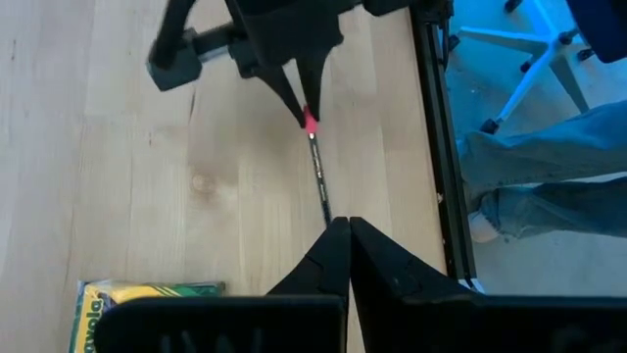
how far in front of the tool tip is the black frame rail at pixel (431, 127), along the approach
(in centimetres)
23.0
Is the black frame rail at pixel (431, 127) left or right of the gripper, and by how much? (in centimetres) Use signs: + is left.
-10.8
